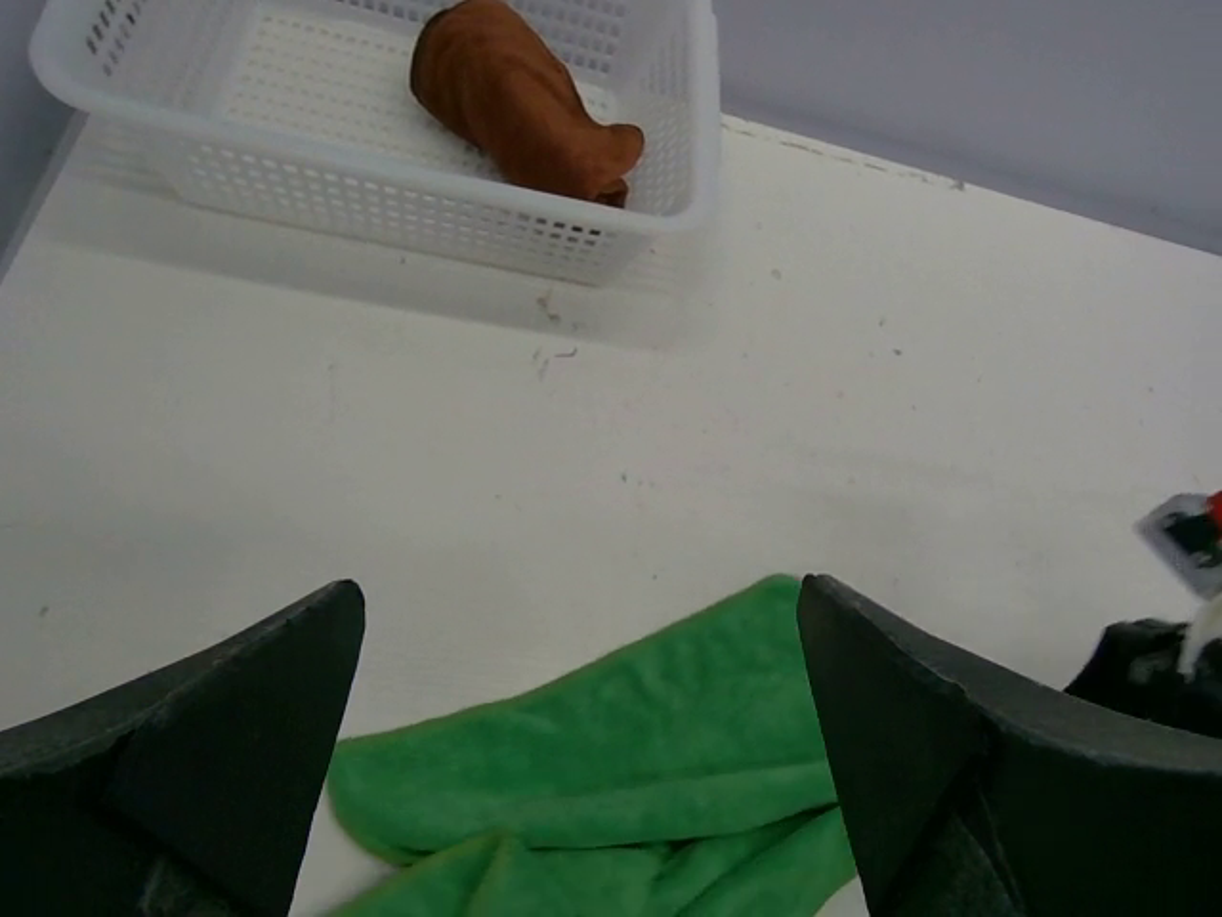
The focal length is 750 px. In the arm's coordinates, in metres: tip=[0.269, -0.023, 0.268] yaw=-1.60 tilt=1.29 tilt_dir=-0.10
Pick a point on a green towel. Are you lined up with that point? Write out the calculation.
Green towel: pixel (655, 784)
Going straight down, the gripper lands at: (476, 722)
Error right in the picture ≈ 0.093 m
Error up in the picture ≈ -0.028 m
Picture right, in the arm's axes = (cos(yaw), sin(yaw)) = (cos(-1.60), sin(-1.60)) = (-0.029, -1.000)
Picture up, in the arm's axes = (-sin(yaw), cos(yaw)) = (1.000, -0.029)
Move = error right × picture right + error up × picture up = 0.093 × (-0.029, -1.000) + (-0.028) × (1.000, -0.029) = (-0.031, -0.092) m
Goal = tip + move = (0.269, -0.023) + (-0.031, -0.092) = (0.238, -0.115) m
Length of the move = √((-0.031)² + (-0.092)²) = 0.097 m
Lined up (within 0.02 m)? 0.097 ≥ 0.02, so no
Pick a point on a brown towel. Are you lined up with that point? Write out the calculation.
Brown towel: pixel (489, 81)
Going straight down, the gripper lands at: (476, 722)
Error right in the picture ≈ -0.030 m
Error up in the picture ≈ 0.374 m
Picture right, in the arm's axes = (cos(yaw), sin(yaw)) = (cos(-1.60), sin(-1.60)) = (-0.029, -1.000)
Picture up, in the arm's axes = (-sin(yaw), cos(yaw)) = (1.000, -0.029)
Move = error right × picture right + error up × picture up = -0.030 × (-0.029, -1.000) + 0.374 × (1.000, -0.029) = (0.375, 0.019) m
Goal = tip + move = (0.269, -0.023) + (0.375, 0.019) = (0.644, -0.004) m
Length of the move = √(0.375² + 0.019²) = 0.375 m
Lined up (within 0.02 m)? 0.375 ≥ 0.02, so no
